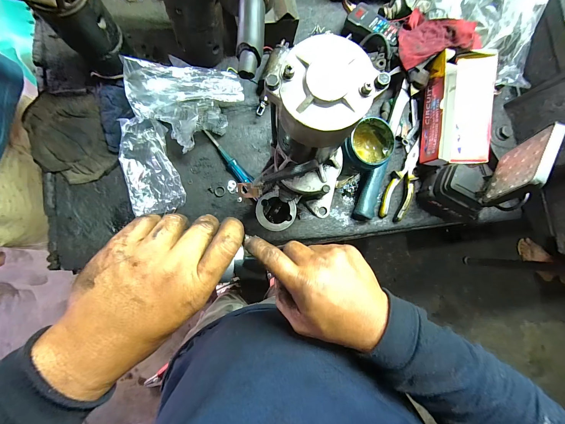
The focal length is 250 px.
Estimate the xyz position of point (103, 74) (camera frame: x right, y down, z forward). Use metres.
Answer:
(-0.322, -0.249, 0.450)

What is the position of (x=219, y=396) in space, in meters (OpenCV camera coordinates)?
(-0.053, 0.154, 0.209)

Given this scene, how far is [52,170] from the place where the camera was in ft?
1.466

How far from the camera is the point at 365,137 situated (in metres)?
0.487

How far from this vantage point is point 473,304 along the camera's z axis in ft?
4.486

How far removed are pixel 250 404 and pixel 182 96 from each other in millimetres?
456

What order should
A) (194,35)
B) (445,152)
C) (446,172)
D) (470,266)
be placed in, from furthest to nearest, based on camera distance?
1. (470,266)
2. (445,152)
3. (446,172)
4. (194,35)

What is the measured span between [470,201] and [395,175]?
142 mm

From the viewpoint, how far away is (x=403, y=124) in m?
0.539

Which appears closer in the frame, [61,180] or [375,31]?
[61,180]

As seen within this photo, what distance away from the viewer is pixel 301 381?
0.217 metres

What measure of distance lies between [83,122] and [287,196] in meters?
0.421

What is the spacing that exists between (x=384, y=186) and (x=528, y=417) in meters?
0.400

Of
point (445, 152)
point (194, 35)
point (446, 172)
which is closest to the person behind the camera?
point (194, 35)

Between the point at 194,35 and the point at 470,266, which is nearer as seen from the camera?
the point at 194,35

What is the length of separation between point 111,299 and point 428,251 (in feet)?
4.858

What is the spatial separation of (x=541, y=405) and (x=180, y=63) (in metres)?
0.665

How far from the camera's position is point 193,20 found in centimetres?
40.1

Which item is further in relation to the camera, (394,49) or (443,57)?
(394,49)

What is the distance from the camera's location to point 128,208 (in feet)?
1.551

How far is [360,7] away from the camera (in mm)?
539

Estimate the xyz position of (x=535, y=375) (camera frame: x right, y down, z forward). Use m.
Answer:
(1.385, 0.895, 1.366)

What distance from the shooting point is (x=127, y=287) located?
0.578 feet
